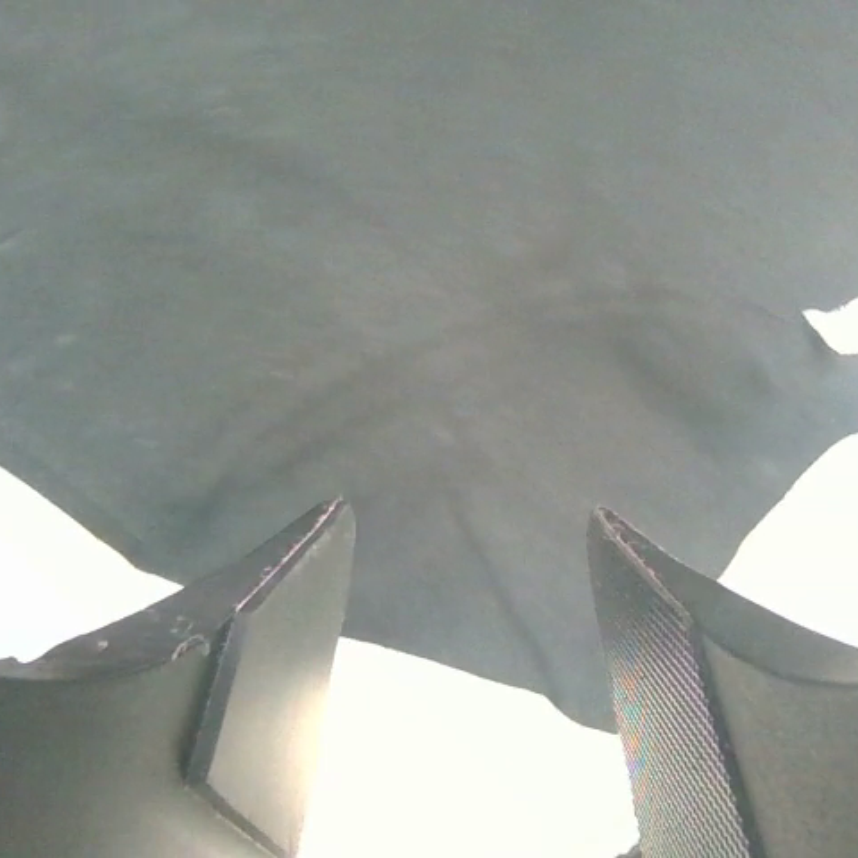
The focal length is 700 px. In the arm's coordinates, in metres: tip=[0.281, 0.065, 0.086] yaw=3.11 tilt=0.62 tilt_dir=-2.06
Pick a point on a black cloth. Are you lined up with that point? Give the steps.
Black cloth: pixel (462, 267)
Where the gripper would land if it went straight down: (395, 419)
Gap right in the picture ≈ 0.022 m
Gap up in the picture ≈ 0.045 m
Picture right, in the arm's axes = (cos(yaw), sin(yaw)) = (cos(3.11), sin(3.11)) = (-1.000, 0.032)
Picture up, in the arm's axes = (-sin(yaw), cos(yaw)) = (-0.032, -1.000)
Move = gap right × picture right + gap up × picture up = 0.022 × (-1.000, 0.032) + 0.045 × (-0.032, -1.000) = (-0.023, -0.044) m
Target = tip + move = (0.281, 0.065) + (-0.023, -0.044) = (0.258, 0.021) m
Distance to move = √((-0.023)² + (-0.044)²) = 0.050 m
Lined up (within 0.02 m)? 0.050 ≥ 0.02, so no
